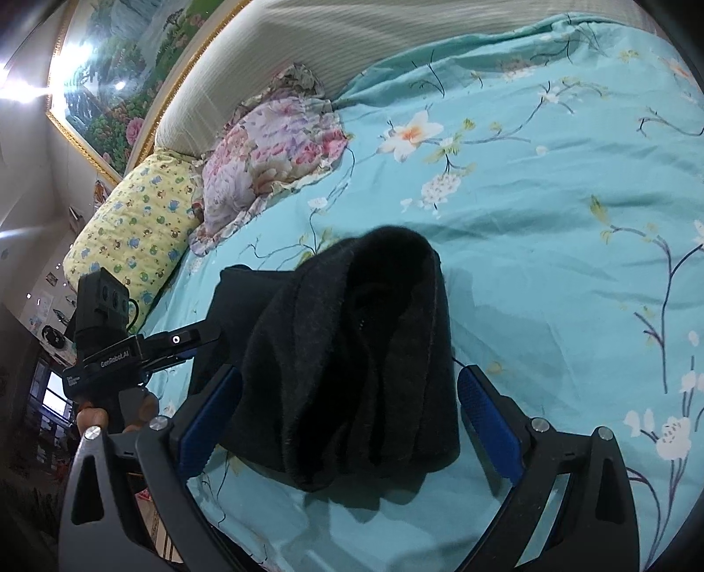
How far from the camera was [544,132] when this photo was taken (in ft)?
0.559

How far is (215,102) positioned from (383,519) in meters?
0.769

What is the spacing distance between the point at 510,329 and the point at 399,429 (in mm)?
77

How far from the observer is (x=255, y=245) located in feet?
1.404

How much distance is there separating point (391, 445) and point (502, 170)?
221 millimetres

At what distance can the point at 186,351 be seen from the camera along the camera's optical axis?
181 mm

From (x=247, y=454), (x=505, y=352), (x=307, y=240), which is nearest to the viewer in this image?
(x=505, y=352)

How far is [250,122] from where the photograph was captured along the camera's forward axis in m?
0.468

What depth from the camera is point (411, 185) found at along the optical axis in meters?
0.270

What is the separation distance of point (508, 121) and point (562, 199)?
144 mm

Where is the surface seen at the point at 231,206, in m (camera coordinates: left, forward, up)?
(0.263, 0.541, 0.186)

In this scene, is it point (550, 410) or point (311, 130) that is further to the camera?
point (311, 130)

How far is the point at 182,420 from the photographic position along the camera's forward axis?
68 mm

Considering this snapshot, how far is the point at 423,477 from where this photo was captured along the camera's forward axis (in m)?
0.108

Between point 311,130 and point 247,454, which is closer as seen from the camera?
point 247,454

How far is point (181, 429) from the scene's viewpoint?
0.064 meters

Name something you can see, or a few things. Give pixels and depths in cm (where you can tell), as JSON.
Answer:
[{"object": "pink flowered pillow", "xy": [273, 154], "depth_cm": 45.2}, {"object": "padded headboard", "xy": [308, 44]}, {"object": "gold-framed painting", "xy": [123, 79]}, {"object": "yellow patterned pillow", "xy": [132, 238], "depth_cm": 54.1}, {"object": "pants", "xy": [352, 361]}]

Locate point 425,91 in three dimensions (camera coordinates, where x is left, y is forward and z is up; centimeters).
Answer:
(-12.8, 35.2, 33.5)
